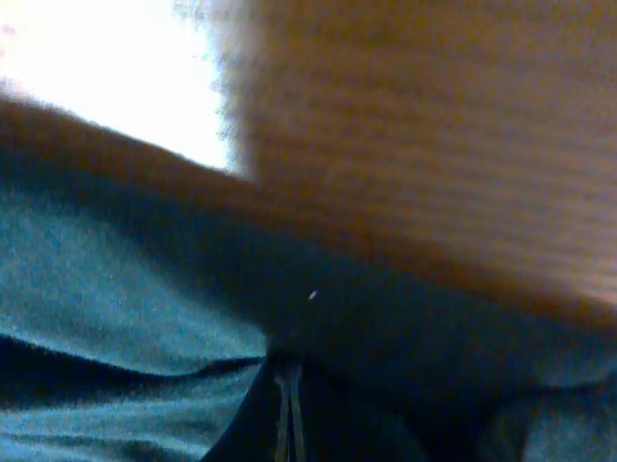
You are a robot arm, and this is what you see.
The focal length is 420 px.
**Question:** What distance is the surface at [381, 159] from the camera at? (in cm)
**Answer:** 6.6cm

**Question:** How much distance separates the camera from the surface at [126, 132]? (in cm)
**Answer:** 6.5cm

**Question:** the depth at the surface at [534, 217]? (in cm)
**Answer:** 7.2cm

